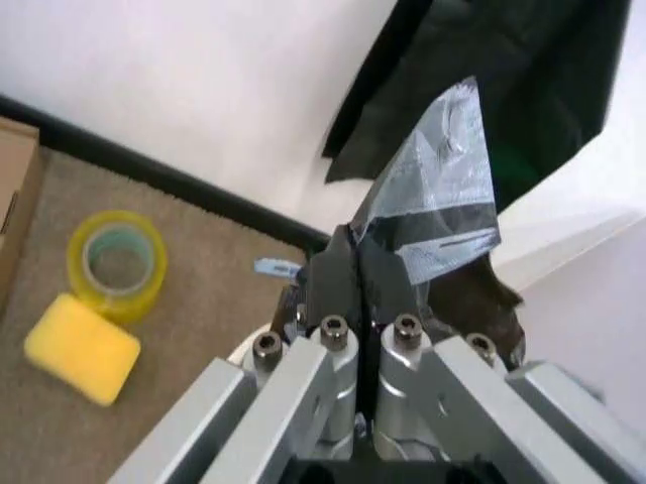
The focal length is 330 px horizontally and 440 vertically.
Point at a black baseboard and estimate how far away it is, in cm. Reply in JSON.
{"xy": [62, 136], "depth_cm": 48.8}
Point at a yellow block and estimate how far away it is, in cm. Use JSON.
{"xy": [73, 343], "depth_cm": 40.4}
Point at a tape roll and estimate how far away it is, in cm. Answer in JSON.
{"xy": [111, 231], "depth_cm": 47.2}
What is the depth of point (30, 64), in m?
0.42
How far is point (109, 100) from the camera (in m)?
0.46
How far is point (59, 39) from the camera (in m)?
0.40
